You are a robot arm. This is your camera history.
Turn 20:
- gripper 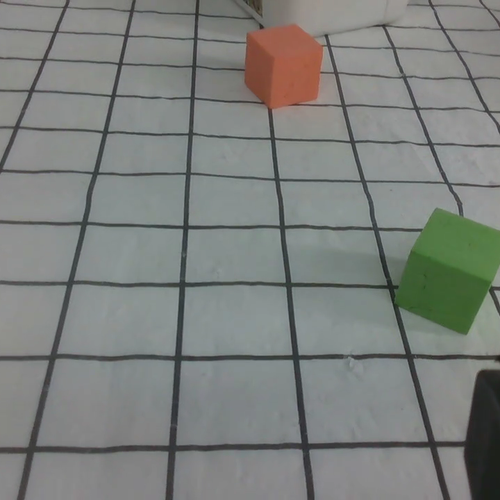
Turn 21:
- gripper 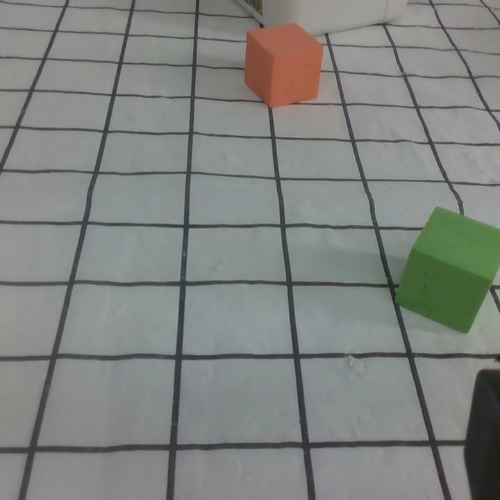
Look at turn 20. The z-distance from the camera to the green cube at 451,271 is 28 cm.
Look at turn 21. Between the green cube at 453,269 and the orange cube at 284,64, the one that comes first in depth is the green cube.
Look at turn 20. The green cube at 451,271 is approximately 4 cm in width.
